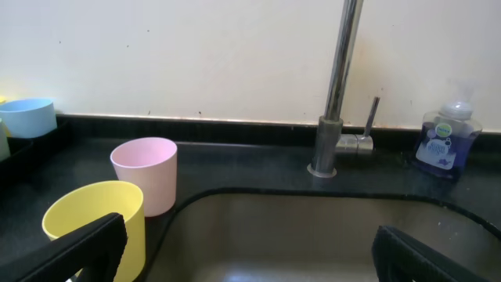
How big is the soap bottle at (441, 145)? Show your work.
Actual span ~ 12.4 cm
Edge pixels: (430, 172), (462, 101)
Span in pixels = sqrt((462 - 430)**2 + (172 - 101)**2) = 78 px
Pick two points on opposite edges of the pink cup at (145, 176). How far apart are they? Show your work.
Actual span ~ 6.6 cm
Edge pixels: (117, 176), (175, 176)
Span in pixels = 175 - 117 = 58 px
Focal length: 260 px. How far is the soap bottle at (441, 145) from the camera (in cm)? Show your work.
Depth = focal length * actual span / span in pixels = 260 * 12.4 / 78 = 41.3 cm
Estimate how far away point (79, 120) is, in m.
0.492
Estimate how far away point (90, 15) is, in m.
0.426
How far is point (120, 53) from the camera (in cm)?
45.1
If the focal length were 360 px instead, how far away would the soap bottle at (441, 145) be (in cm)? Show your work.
Depth = focal length * actual span / span in pixels = 360 * 12.4 / 78 = 57.2 cm
